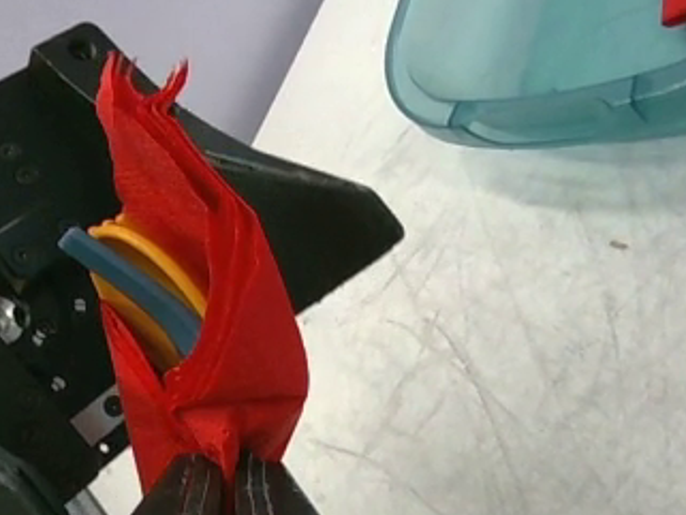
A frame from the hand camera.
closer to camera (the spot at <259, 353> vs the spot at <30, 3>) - The spot at <259, 353>.
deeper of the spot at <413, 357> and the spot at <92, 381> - The spot at <413, 357>.
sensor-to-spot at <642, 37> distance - 50.5 centimetres.
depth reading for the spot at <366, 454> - 51.9 centimetres.
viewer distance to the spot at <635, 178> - 46.9 centimetres.
